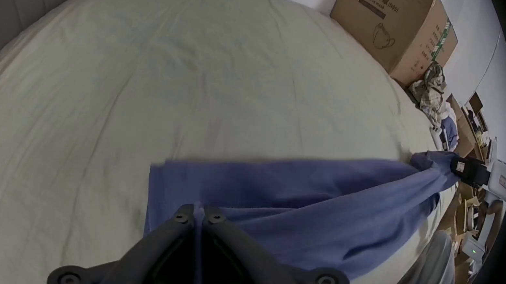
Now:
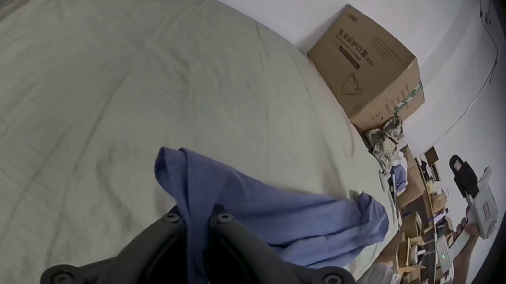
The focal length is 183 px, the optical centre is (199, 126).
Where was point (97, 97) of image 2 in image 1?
[103, 103]
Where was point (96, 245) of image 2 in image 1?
[107, 247]
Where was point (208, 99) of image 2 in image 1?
[219, 79]
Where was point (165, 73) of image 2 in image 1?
[170, 65]
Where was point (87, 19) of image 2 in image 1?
[89, 37]
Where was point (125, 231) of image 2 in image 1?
[133, 227]
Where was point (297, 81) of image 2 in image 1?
[323, 43]
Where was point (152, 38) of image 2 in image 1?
[154, 36]
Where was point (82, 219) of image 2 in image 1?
[93, 221]
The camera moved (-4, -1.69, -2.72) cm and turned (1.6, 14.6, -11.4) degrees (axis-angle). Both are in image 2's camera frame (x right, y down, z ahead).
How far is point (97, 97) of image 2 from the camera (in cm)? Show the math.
In image 1: (103, 103)
Lens distortion: too large to triangulate
Estimated depth: about 21.4 cm
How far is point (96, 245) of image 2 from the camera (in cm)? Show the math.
In image 1: (107, 247)
Lens distortion: too large to triangulate
Estimated depth: about 12.6 cm
